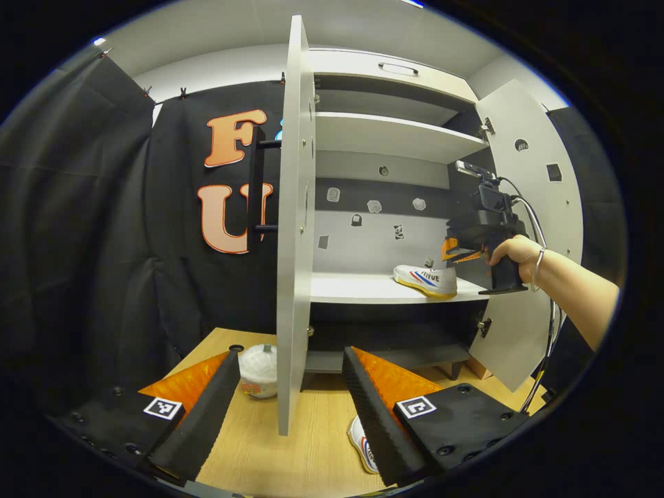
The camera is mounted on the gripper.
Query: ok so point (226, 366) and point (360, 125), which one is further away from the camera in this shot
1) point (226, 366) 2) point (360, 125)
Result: 2
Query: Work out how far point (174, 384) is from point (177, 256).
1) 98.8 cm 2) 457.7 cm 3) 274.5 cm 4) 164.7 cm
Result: 1
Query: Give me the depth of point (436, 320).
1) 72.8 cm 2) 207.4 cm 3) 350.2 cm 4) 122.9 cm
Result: 1
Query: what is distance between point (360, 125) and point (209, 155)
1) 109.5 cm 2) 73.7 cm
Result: 2
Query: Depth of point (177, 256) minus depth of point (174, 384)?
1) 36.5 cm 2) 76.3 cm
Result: 2
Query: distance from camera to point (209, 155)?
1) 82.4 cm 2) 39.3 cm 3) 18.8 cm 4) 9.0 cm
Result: 1
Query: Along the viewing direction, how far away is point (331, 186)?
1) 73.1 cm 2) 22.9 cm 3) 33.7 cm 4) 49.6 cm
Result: 1
